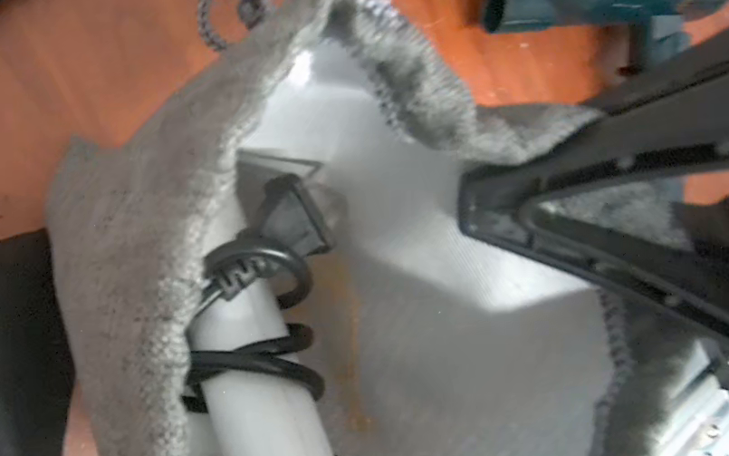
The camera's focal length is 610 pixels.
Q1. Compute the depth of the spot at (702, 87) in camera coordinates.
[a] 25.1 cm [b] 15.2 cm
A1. [b] 15.2 cm

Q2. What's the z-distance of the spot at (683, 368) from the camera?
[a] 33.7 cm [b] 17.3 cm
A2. [b] 17.3 cm

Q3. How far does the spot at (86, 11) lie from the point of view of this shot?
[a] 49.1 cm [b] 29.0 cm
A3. [b] 29.0 cm

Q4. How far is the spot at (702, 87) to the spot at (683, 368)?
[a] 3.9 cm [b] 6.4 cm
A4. [b] 6.4 cm

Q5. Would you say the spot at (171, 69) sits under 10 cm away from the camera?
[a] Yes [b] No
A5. [b] No

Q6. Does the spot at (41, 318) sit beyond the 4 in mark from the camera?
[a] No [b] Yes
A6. [b] Yes

